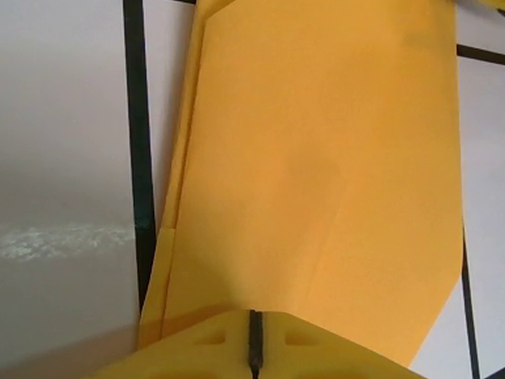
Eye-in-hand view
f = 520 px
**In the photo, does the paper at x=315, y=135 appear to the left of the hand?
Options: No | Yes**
No

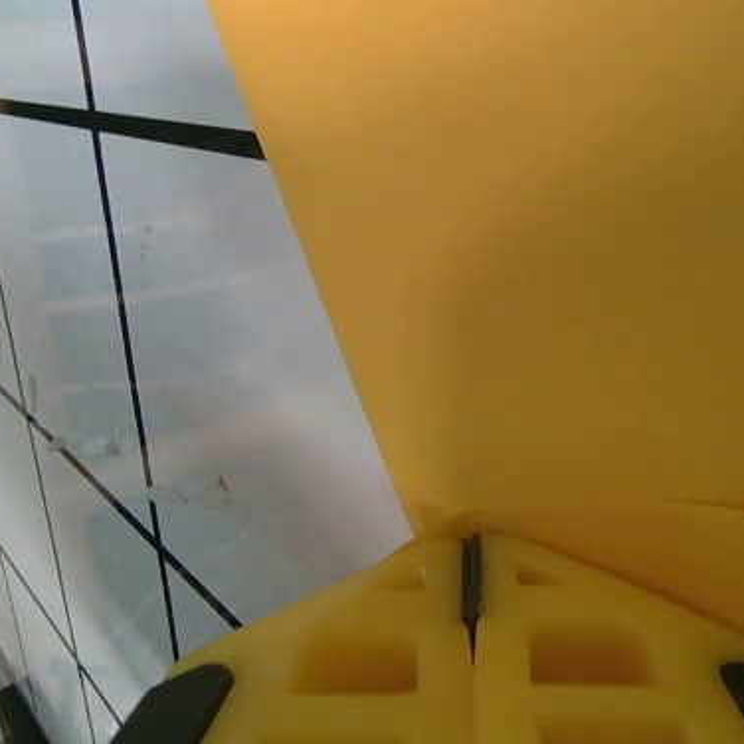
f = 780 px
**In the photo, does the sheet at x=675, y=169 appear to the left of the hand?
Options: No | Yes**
No

